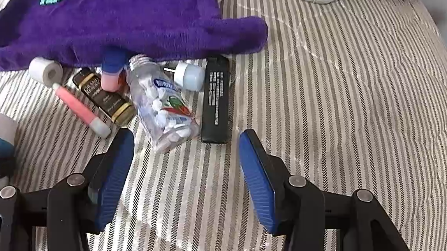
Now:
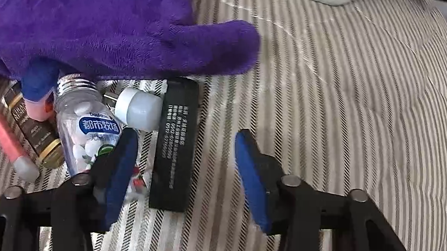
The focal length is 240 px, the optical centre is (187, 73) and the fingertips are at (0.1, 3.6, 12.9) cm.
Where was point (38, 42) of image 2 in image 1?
[108, 35]
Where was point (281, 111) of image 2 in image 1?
[286, 76]
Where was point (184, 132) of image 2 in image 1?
[222, 88]
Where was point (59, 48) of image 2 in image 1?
[129, 37]
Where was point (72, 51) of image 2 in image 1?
[140, 39]
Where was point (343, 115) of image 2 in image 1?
[331, 78]
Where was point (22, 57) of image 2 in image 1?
[94, 46]
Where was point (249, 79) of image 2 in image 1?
[262, 56]
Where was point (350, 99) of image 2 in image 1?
[335, 68]
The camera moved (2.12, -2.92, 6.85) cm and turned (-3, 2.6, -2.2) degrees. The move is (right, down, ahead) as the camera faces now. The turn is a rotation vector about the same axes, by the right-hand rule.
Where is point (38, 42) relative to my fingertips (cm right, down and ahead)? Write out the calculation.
In image 1: (108, 35)
Lens distortion: too large to triangulate
Depth ~ 13.8 cm
Right of the camera ~ -10.0 cm
Down from the camera ~ -2.0 cm
From the fingertips = (right, down, depth) - fingertips = (-10.0, -2.0, 13.8) - (0.1, 3.6, 12.9) = (-10.1, -5.6, 0.9) cm
Between the fingers? no
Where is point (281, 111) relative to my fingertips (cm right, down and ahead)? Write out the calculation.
In image 1: (286, 76)
Lens distortion: small
With the camera's turn undone = (286, 76) rotated by (3, -2.6, 2.2) degrees = (274, 67)
Parallax in y = 67 - 111 = -44 px
Pixels from centre = 67 - 73 = -6 px
Depth = (focal length * move down - pixels from centre * move ahead) / parallax = (240 * (-2.92) - (-6) * 6.85) / (-44) = (-700.8 - (-41.1)) / (-44) = -659.7 / (-44) = 15.0 cm
Right of the camera ~ 6.3 cm
Down from the camera ~ 2.5 cm
From the fingertips = (right, down, depth) - fingertips = (6.3, 2.5, 15.0) - (0.1, 3.6, 12.9) = (6.2, -1.1, 2.1) cm
Between the fingers? no
